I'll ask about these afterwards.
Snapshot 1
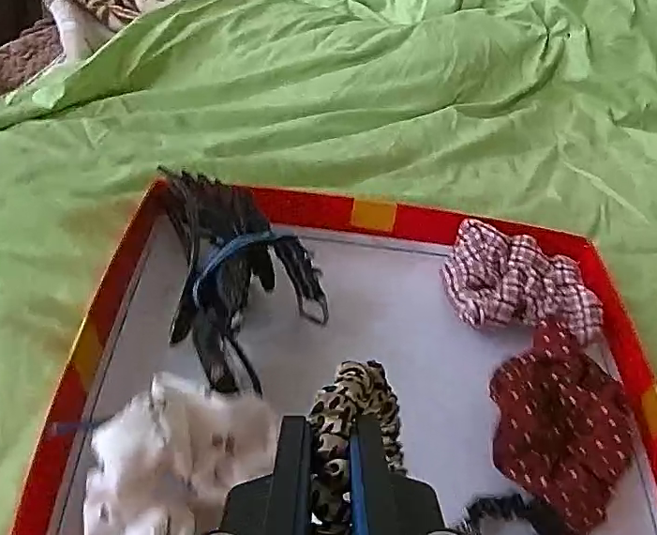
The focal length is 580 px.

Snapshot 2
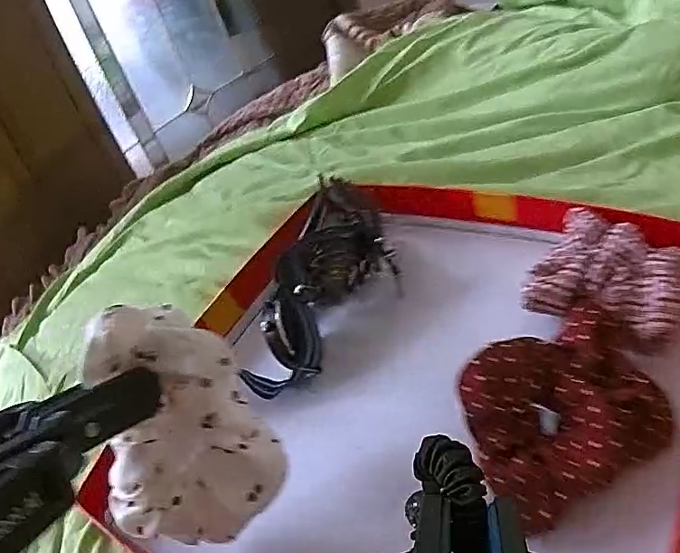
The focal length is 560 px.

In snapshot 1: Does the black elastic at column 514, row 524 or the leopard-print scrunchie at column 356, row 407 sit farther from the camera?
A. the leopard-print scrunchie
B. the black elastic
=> B
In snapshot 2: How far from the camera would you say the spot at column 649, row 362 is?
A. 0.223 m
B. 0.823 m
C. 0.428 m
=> A
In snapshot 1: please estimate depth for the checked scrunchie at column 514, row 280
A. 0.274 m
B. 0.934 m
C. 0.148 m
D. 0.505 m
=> A
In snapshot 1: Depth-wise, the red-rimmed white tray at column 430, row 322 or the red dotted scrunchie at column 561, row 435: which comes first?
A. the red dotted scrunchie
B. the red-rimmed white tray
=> A
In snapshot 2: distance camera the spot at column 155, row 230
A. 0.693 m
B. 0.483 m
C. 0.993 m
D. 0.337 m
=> B
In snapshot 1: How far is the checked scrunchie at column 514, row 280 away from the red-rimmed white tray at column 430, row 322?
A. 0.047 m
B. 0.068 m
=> A
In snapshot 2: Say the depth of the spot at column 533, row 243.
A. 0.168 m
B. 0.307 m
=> B
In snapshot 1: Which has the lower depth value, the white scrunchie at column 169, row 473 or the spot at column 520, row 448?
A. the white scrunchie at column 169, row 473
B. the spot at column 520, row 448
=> A
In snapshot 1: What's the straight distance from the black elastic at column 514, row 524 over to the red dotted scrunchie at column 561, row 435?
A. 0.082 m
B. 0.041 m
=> B
